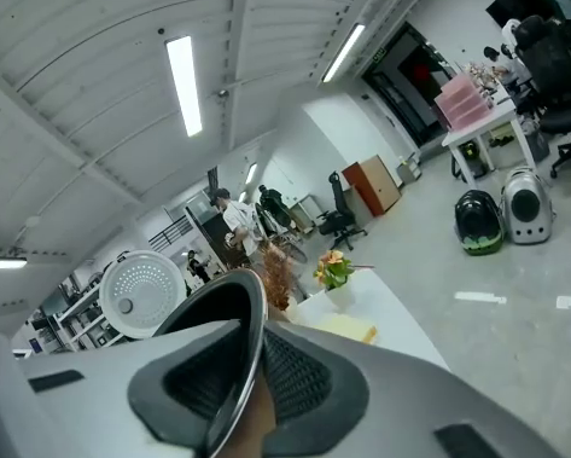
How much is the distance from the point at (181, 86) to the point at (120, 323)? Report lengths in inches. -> My estimate is 69.1 inches.
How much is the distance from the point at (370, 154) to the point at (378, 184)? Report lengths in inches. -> My estimate is 27.3 inches.
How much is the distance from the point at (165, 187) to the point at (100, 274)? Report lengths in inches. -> My estimate is 75.0 inches.
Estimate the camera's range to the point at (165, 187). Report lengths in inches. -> Close to 110.5 inches.
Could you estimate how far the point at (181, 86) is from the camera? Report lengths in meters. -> Estimated at 1.159 meters.
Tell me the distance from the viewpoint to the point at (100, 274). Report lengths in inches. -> The depth is 77.9 inches.
